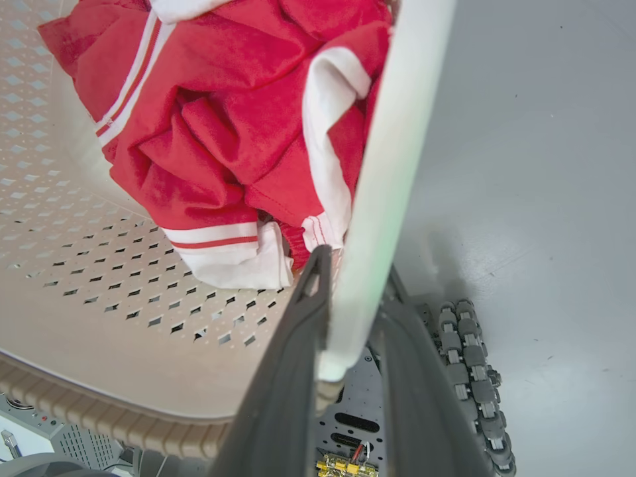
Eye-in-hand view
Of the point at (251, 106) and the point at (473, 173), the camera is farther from the point at (473, 173).
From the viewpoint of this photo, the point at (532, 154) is 0.356 metres away.
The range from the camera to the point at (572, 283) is 0.396 metres.
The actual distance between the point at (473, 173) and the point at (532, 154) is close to 0.068 metres.
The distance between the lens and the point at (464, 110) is 0.359 metres.
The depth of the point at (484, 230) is 0.401 metres.
